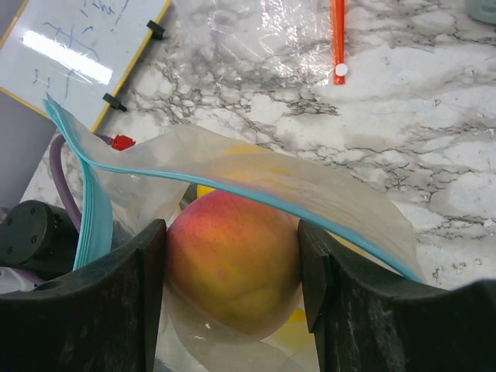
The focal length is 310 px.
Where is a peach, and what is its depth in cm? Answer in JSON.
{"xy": [233, 249], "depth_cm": 11.9}
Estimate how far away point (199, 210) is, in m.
0.131
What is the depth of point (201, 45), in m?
0.501
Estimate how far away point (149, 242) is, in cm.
11.2
